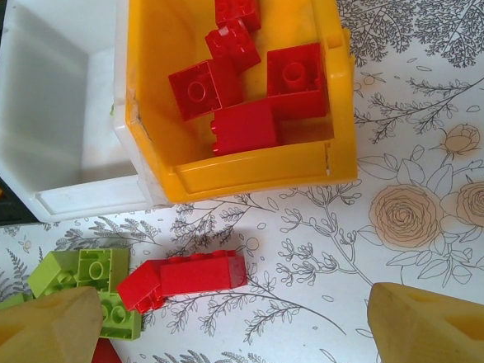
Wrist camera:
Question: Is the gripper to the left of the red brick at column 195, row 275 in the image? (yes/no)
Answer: no

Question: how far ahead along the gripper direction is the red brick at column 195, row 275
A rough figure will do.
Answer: about 9 centimeters

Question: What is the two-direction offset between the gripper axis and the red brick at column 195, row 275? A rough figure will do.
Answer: 2 centimeters to the left, then 7 centimeters down

